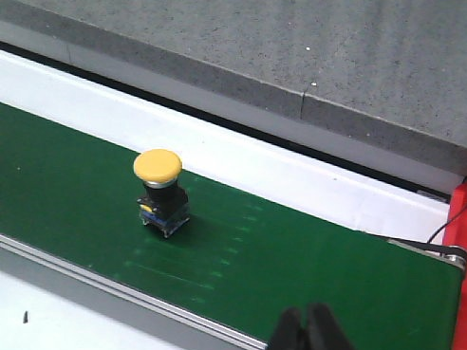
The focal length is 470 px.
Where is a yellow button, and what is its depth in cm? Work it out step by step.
Position in the image: (157, 165)
Endpoints: (134, 165), (181, 165)
Size in pixels = 181 - 134 = 47 px
True size ≈ 3.7 cm
Distance from the camera = focal length × true size / size in pixels = 470 × 3.7 / 47 = 37.0 cm
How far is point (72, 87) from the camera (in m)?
0.676
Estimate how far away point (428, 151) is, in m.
0.559
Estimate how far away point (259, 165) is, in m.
0.612
